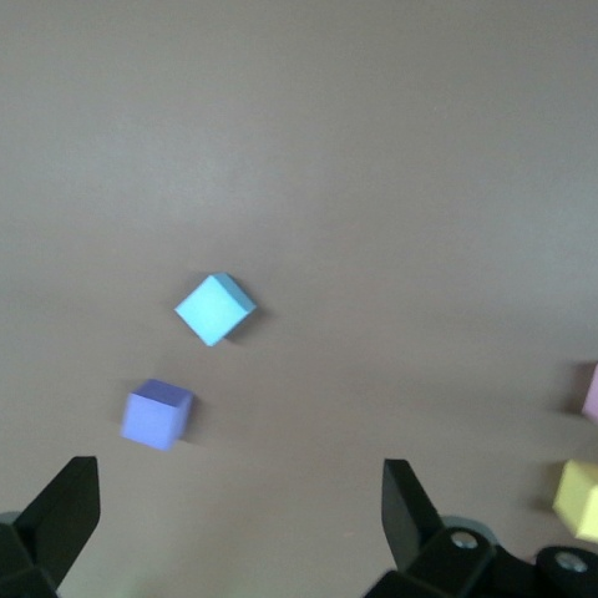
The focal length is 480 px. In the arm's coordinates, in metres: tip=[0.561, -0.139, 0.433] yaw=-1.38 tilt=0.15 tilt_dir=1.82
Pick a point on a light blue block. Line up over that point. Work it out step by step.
Light blue block: pixel (218, 304)
Where the gripper would land: (317, 320)
Offset right in the picture ≈ -0.108 m
Offset up in the picture ≈ 0.025 m
Picture right, in the arm's axes = (cos(yaw), sin(yaw)) = (cos(-1.38), sin(-1.38)) = (0.190, -0.982)
Picture up, in the arm's axes = (-sin(yaw), cos(yaw)) = (0.982, 0.190)
Move = offset right × picture right + offset up × picture up = -0.108 × (0.190, -0.982) + 0.025 × (0.982, 0.190) = (0.004, 0.111) m
Target = tip + move = (0.561, -0.139) + (0.004, 0.111) = (0.565, -0.028) m
Distance to move = √(0.004² + 0.111²) = 0.111 m
Lined up already (within 0.02 m)? 0.111 ≥ 0.02, so no
